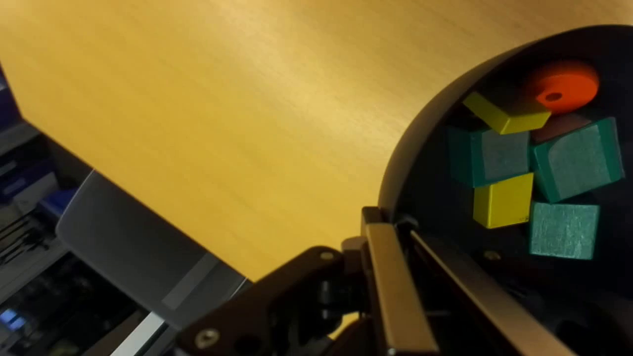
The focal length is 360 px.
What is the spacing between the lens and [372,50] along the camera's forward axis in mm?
365

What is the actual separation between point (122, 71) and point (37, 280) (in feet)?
12.332

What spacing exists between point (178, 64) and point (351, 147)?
28.1 cm

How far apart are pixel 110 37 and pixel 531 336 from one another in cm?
66.1

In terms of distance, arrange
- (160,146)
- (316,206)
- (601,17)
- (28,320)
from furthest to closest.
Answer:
(28,320) > (160,146) > (316,206) > (601,17)

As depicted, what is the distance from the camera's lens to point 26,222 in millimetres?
2830

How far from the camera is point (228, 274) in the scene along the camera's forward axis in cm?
103.3

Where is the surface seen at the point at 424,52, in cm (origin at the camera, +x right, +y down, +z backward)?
(10.0, -12.0, -34.2)

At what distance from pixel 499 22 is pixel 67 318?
418.6 centimetres

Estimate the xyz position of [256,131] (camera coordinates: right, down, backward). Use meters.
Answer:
(-0.090, -0.072, -0.535)

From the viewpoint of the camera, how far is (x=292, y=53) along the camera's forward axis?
41.5cm

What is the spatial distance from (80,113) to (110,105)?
0.471ft

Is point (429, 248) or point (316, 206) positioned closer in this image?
point (429, 248)

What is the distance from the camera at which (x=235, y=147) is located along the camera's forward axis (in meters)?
0.587

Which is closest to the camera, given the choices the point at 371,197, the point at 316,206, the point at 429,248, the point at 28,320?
the point at 429,248

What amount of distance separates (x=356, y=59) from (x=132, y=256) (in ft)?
2.932

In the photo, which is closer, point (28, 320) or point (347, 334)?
point (347, 334)

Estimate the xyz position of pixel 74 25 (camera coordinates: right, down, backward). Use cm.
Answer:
(-39.3, -25.0, -58.7)

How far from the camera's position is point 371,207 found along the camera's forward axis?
167 millimetres

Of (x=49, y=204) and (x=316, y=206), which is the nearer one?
(x=316, y=206)

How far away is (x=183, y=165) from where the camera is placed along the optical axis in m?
0.707

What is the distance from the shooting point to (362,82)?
1.294 feet

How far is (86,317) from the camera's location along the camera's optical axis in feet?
11.190
